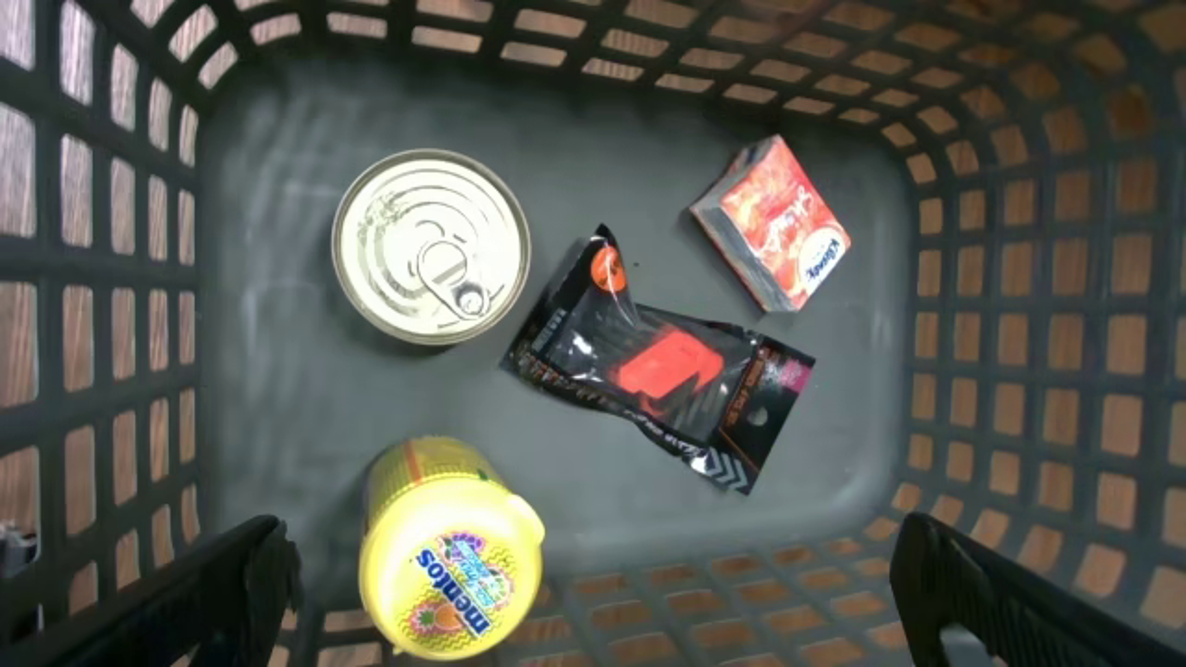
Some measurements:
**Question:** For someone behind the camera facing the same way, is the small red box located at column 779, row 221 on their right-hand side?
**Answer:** Yes.

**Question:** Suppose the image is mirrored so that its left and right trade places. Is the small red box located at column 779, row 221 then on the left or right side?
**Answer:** Left.

